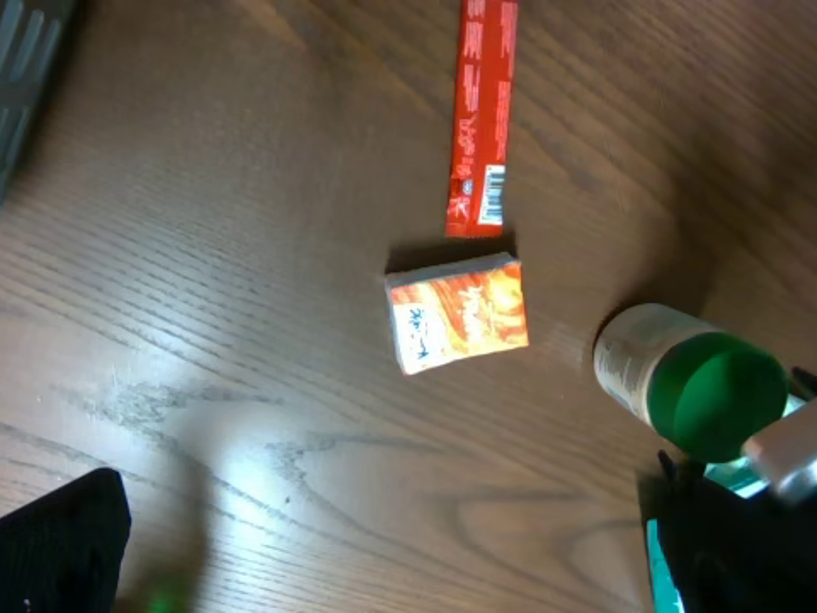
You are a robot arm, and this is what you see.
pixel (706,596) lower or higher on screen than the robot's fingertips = lower
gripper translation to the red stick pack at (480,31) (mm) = 47 right, then 75 up, then 243 forward
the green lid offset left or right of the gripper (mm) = 165 right
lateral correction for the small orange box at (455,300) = right
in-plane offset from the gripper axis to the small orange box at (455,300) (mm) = 36 right, then 54 down
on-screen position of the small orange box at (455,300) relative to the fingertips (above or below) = above
